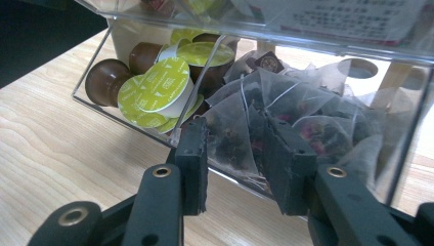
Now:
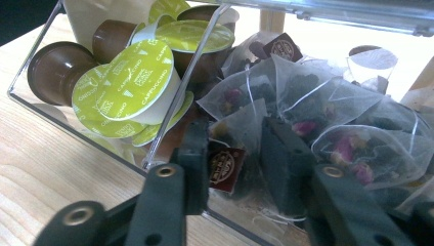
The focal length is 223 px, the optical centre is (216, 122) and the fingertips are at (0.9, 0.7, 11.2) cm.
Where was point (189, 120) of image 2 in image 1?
[200, 114]
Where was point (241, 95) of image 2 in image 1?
[237, 96]
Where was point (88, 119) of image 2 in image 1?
[128, 113]
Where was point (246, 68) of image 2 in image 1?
[241, 77]
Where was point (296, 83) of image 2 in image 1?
[278, 88]
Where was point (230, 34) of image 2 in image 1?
[231, 52]
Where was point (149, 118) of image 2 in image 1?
[172, 111]
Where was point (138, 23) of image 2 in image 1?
[163, 44]
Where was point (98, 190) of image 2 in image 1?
[130, 171]
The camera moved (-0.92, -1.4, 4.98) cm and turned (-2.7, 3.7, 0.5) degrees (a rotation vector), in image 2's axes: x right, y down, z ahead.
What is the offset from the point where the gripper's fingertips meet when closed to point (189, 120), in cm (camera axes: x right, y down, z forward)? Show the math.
Match in image 1: (200, 114)
Lens distortion: small
Without the rotation = (200, 114) rotated by (2.7, -3.7, -0.5) degrees = (185, 104)
Disparity in y = 104 - 120 = -16 px
Pixels from centre = 104 - 122 = -18 px
Depth = (focal length * move down - pixels from centre * move ahead) / disparity = (223 * (-1.4) - (-18) * 4.98) / (-16) = (-312.2 - (-89.64)) / (-16) = -222.56 / (-16) = 13.9 cm
Right of the camera = (x - centre x) * depth / focal length = (189 - 216) * 13.9 / 223 = -1.7 cm
Down from the camera = (y - centre y) * depth / focal length = (120 - 122) * 13.9 / 223 = -0.1 cm
From the fingertips = (right, down, depth) - fingertips = (-1.7, -0.1, 13.9) - (0.9, 0.7, 11.2) = (-2.6, -0.8, 2.7) cm
Between the fingers? no
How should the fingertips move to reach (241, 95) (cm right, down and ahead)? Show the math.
Match in image 1: (237, 96)
Lens distortion: small
Without the rotation = (237, 96) rotated by (2.7, -3.7, -0.5) degrees = (222, 85)
Disparity in x = 222 - 241 = -19 px
Pixels from centre = 222 - 216 = 6 px
Depth = (focal length * move right - pixels from centre * move ahead) / disparity = (223 * (-0.92) - 6 * 4.98) / (-19) = (-205.16 - 29.88) / (-19) = -235.04 / (-19) = 12.4 cm
Right of the camera = (x - centre x) * depth / focal length = (241 - 216) * 12.4 / 223 = 1.4 cm
Down from the camera = (y - centre y) * depth / focal length = (95 - 122) * 12.4 / 223 = -1.5 cm
From the fingertips = (right, down, depth) - fingertips = (1.4, -1.5, 12.4) - (0.9, 0.7, 11.2) = (0.5, -2.2, 1.2) cm
Between the fingers? no
